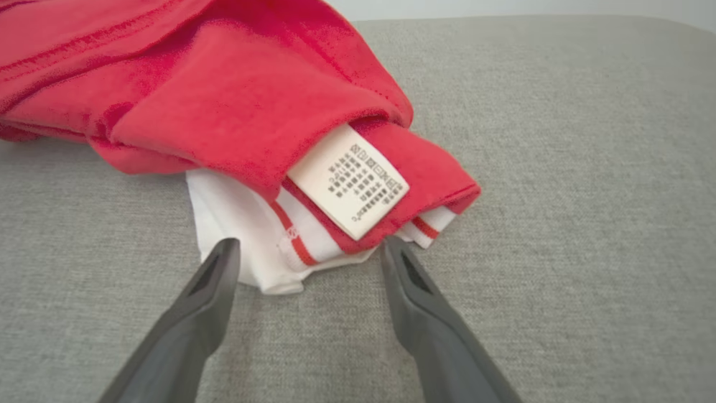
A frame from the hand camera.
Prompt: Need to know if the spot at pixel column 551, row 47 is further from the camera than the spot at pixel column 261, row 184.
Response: yep

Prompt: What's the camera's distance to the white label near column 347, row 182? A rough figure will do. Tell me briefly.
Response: The depth is 11 cm.

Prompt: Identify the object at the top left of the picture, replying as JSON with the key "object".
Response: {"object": "red fabric"}

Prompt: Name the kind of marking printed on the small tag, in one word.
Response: Text

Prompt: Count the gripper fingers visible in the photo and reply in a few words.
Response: Two gripper fingers

